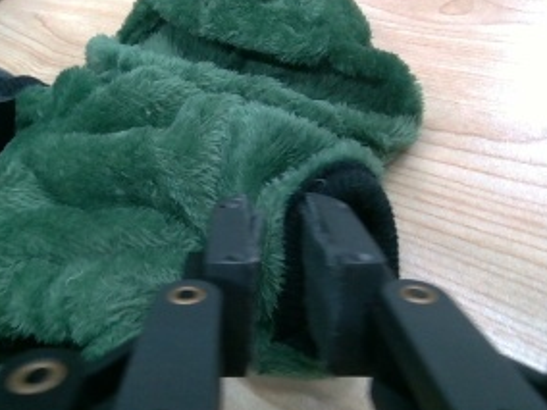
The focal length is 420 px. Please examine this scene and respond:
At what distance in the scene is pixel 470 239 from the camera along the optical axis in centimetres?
12.6

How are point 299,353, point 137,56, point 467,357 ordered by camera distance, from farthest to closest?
point 137,56, point 299,353, point 467,357

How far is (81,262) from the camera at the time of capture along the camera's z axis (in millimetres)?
98

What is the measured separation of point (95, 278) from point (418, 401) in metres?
0.071

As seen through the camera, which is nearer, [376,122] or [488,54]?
[376,122]

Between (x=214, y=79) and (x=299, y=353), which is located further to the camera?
(x=214, y=79)

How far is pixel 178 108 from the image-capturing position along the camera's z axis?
116 millimetres

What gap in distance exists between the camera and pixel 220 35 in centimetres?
16.1

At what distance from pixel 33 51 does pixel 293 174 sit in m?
0.203

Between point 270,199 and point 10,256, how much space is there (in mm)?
67

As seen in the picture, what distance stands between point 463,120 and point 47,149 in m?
0.137

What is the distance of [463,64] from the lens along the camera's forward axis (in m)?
0.163

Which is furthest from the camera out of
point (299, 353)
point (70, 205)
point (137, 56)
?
point (137, 56)

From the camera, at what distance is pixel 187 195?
0.099 metres

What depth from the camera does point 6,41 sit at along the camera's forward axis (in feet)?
0.773

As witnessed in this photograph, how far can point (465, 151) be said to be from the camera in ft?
0.467

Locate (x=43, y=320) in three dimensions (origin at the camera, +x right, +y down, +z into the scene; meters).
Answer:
(-0.053, 0.026, 0.091)

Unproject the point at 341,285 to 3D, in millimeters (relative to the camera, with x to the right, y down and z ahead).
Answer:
(12, 14, 73)

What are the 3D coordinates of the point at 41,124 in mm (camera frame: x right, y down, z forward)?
(-84, -29, 146)

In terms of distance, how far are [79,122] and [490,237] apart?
131 mm

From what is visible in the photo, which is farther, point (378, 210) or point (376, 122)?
point (376, 122)

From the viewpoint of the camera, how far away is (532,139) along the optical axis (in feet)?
0.460

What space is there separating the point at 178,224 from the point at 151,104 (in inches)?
1.62
